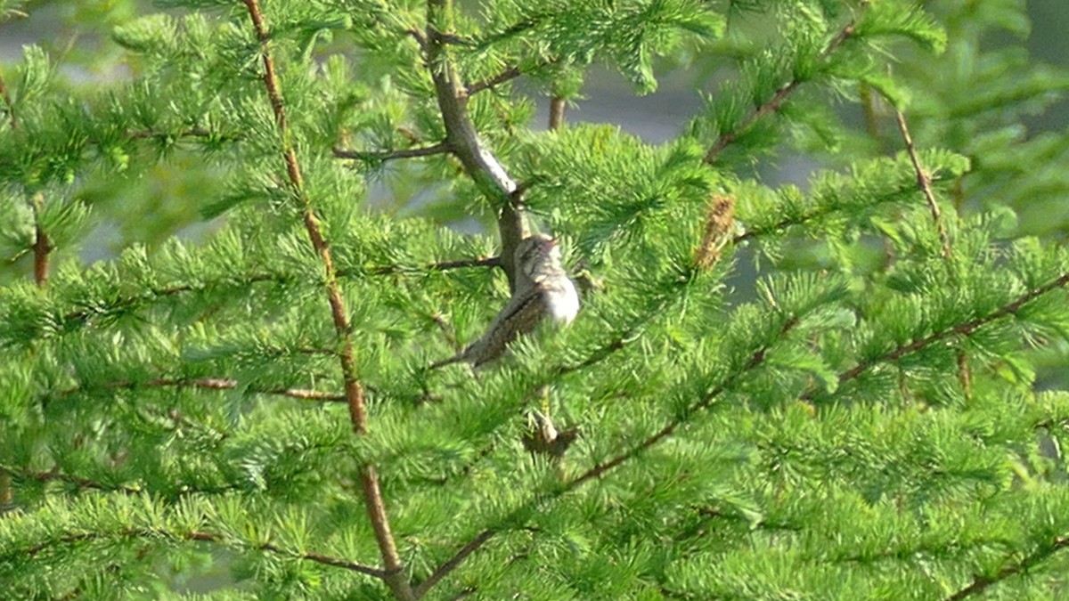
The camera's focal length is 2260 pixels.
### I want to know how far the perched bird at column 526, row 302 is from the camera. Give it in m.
Roughly 1.830 m.

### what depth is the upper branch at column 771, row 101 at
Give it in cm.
Around 179.1 cm.

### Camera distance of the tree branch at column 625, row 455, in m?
That's 1.619 m.

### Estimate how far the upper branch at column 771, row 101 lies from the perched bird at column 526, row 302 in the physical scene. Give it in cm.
About 25.5 cm, straight-line.

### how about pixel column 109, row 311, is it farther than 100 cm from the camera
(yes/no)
Yes.

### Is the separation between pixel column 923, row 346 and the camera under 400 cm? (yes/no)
Yes.

